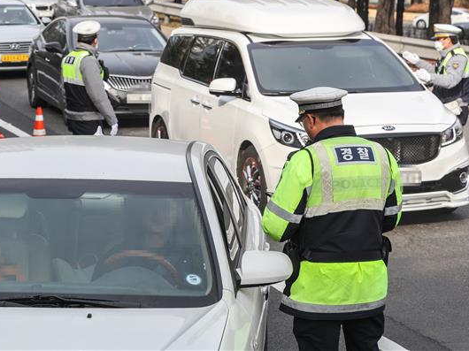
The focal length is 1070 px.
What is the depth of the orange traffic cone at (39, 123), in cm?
1417.2
